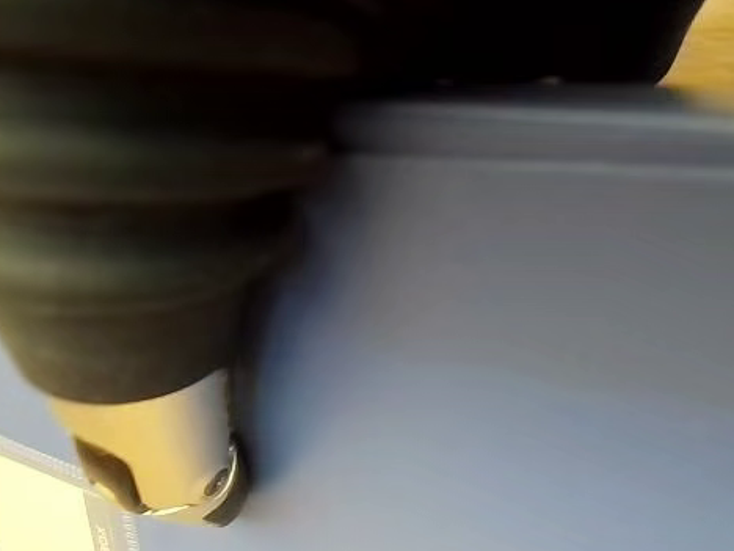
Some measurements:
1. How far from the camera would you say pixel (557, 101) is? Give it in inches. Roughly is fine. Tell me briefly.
Approximately 3 inches.
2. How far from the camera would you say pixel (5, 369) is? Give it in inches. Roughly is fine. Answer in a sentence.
It's 6 inches away.
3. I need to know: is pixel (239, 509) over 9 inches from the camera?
no
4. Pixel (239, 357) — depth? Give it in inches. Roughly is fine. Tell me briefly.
About 4 inches.
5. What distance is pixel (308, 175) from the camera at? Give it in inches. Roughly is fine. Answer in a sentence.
It's 3 inches away.
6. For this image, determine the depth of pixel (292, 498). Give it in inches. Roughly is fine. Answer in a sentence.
The depth is 4 inches.
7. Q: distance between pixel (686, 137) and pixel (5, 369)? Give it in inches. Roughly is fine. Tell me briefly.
7 inches
